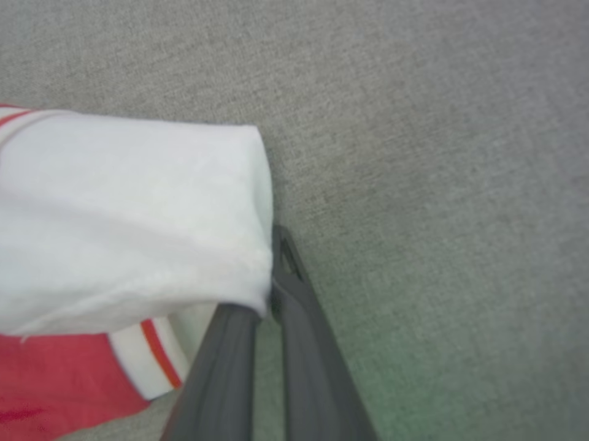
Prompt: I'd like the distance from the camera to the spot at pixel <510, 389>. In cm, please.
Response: That's 9.7 cm.

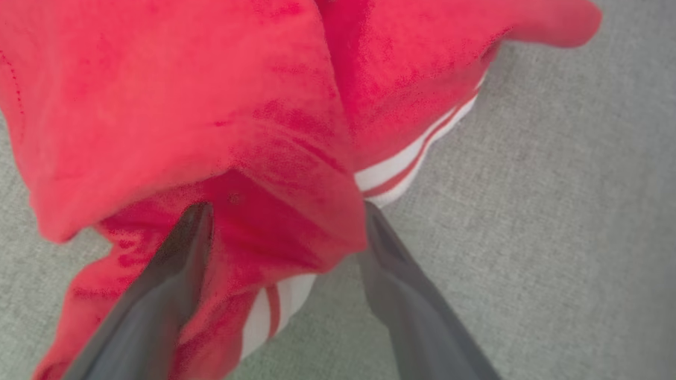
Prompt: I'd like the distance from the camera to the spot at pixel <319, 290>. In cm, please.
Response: That's 12.3 cm.

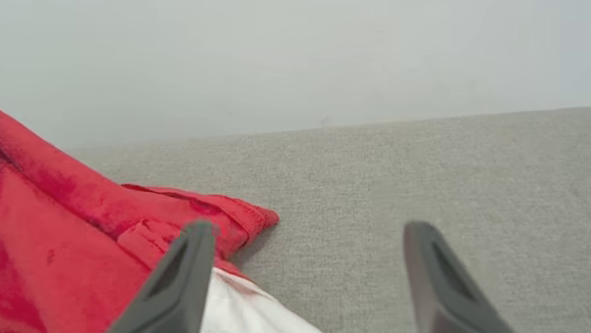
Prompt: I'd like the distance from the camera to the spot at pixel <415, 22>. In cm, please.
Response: That's 58.2 cm.

